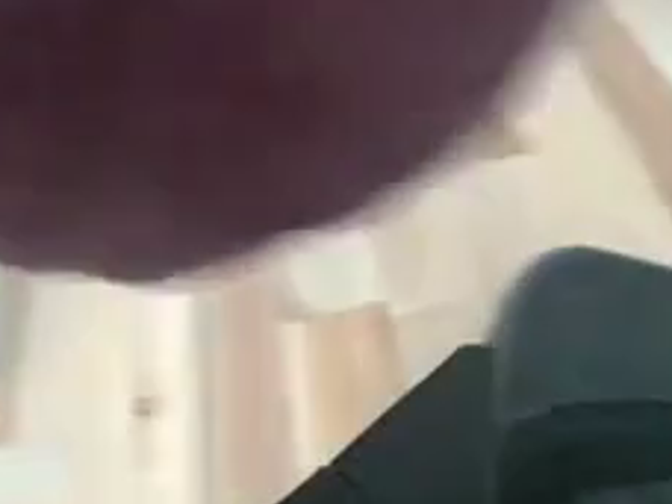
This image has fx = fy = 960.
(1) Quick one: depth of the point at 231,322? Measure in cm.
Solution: 42.5 cm, roughly.
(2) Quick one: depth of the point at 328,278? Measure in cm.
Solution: 43.4 cm, roughly.
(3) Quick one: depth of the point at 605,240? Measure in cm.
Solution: 41.5 cm, roughly.
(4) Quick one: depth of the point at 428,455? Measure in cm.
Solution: 7.7 cm, roughly.
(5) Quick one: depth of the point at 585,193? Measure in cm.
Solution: 44.3 cm, roughly.
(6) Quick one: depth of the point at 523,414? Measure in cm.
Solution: 31.6 cm, roughly.
